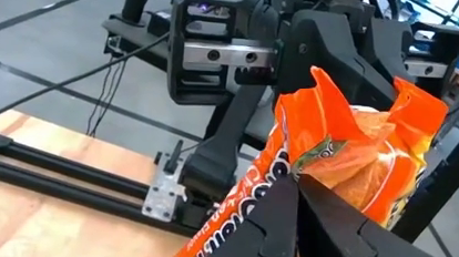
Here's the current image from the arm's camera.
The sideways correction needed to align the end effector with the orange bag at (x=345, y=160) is 1.5 centimeters to the right.
